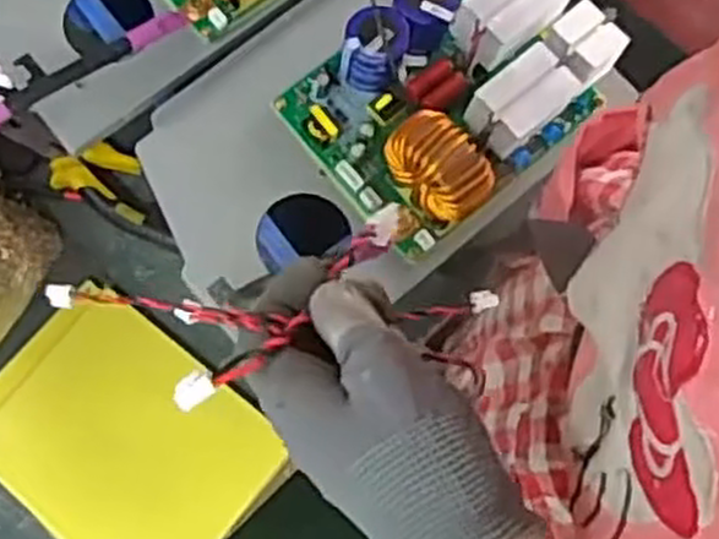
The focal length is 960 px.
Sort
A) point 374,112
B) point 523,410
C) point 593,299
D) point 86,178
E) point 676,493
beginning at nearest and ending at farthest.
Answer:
point 676,493 → point 593,299 → point 523,410 → point 374,112 → point 86,178

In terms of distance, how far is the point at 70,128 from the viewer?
0.529m

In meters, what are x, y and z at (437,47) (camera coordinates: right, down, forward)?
(0.044, -0.128, 0.556)

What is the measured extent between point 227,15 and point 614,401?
333mm

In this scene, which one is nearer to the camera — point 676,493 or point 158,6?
point 676,493

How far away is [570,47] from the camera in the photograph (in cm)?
49.8

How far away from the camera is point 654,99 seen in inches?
13.25

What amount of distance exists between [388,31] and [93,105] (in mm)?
171

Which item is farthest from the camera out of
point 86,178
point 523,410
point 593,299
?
point 86,178

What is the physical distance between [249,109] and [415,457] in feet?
0.962

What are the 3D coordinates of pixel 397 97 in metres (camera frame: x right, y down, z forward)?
(0.021, -0.097, 0.539)

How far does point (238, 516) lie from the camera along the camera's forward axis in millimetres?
574

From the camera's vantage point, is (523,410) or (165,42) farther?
(165,42)

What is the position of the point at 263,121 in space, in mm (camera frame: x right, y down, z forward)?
(-55, -84, 542)

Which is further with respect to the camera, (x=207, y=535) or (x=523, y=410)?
(x=207, y=535)

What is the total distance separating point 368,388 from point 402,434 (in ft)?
0.068

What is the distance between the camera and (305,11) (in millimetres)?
559

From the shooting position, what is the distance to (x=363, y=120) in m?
0.539

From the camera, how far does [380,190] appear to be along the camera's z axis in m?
0.535

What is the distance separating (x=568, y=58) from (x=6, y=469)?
0.398 m

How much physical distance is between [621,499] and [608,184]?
188 millimetres

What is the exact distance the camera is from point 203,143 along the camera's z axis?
53.5 centimetres

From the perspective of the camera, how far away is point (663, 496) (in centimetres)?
29.3
